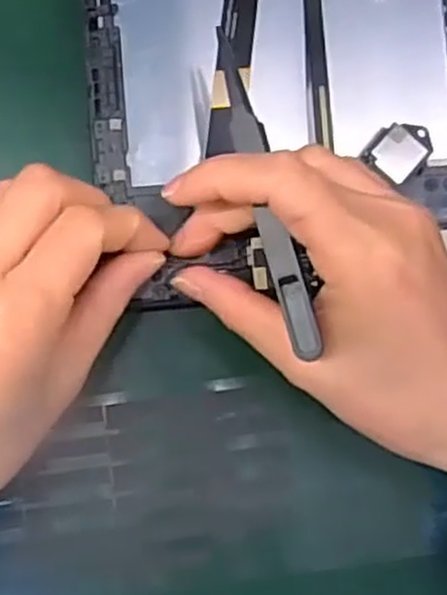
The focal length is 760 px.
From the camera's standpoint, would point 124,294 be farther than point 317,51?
No

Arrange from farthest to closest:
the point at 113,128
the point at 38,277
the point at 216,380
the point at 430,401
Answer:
the point at 216,380 > the point at 113,128 > the point at 430,401 > the point at 38,277

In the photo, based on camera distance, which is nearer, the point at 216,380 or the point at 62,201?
the point at 62,201

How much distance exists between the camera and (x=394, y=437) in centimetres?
26.3

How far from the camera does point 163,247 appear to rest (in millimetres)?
274

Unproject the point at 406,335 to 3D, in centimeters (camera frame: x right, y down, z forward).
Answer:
(5.7, 1.2, 24.4)

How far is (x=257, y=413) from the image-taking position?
34.5cm

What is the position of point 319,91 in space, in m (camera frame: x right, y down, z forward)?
(0.037, -0.082, 0.300)

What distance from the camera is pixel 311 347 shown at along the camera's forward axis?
24.7cm

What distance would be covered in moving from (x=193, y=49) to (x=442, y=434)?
0.563ft

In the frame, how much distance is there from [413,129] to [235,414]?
144 millimetres

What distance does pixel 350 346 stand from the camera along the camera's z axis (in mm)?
248

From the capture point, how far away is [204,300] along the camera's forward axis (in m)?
0.276

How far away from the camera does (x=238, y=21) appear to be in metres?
0.301

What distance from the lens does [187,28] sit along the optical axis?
0.982ft

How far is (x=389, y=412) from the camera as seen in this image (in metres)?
0.258

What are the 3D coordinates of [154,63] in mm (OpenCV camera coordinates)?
(-28, -94, 297)

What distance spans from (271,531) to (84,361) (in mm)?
132

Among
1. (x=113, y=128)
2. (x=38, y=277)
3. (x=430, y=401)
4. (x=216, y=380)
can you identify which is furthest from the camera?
(x=216, y=380)

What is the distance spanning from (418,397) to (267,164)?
0.295ft

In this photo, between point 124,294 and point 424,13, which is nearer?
point 124,294

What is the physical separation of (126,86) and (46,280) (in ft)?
0.334

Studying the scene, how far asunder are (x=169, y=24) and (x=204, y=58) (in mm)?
20
